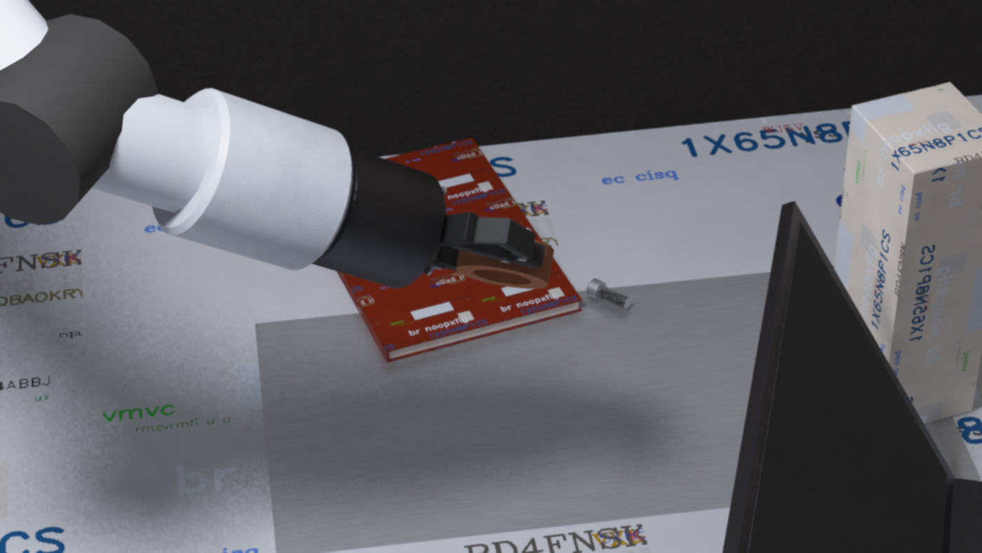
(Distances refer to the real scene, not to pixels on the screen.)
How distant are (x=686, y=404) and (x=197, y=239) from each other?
39.8cm

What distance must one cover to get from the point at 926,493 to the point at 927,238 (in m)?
0.143

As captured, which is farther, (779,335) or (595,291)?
(595,291)

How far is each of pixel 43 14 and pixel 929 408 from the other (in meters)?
0.778

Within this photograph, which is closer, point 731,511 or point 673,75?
point 731,511

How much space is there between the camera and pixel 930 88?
50.10 inches

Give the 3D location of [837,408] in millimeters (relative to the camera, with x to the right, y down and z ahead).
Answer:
(180, 69, 1152)

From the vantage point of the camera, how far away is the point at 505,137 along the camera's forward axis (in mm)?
1864

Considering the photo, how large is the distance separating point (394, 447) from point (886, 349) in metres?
0.298

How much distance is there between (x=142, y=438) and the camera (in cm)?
134.0

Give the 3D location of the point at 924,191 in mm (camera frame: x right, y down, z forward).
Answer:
(240, -47, 1220)

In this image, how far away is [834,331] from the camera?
1183 mm

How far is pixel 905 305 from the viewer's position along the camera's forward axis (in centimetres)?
127.0

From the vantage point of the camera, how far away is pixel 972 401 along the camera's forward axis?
1344 mm

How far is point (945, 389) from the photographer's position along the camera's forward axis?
132.8 cm

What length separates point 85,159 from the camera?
1.003m

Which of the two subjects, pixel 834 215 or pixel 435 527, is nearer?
pixel 435 527

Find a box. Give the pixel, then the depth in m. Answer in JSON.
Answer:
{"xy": [917, 241], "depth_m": 1.242}
